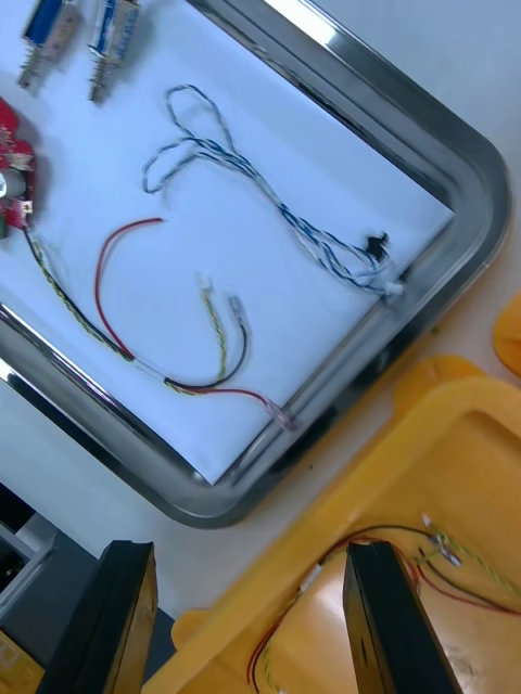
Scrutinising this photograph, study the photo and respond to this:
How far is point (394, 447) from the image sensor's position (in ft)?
0.61

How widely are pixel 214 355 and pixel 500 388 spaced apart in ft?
0.50

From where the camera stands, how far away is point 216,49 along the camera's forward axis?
220 millimetres

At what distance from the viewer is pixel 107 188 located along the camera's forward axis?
248 millimetres

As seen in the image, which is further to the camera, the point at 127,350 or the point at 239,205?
the point at 127,350

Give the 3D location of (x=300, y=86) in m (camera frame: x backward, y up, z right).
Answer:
(-0.215, 0.132, 0.025)

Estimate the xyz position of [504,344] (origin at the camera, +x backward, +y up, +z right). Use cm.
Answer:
(-22.6, 0.1, 13.5)

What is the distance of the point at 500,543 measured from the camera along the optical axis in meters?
0.25

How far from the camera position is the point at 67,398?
0.872 ft

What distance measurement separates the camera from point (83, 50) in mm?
233

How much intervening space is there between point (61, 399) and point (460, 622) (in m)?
0.29

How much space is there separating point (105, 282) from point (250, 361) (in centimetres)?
10.1

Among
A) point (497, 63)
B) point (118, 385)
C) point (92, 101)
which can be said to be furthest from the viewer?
point (118, 385)

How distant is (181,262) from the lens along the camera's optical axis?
0.25 meters

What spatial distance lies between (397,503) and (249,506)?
3.56 inches

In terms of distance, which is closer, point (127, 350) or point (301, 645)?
point (127, 350)

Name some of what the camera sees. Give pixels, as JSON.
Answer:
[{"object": "orange bin", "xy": [435, 455]}]

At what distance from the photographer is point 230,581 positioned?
30.3 centimetres
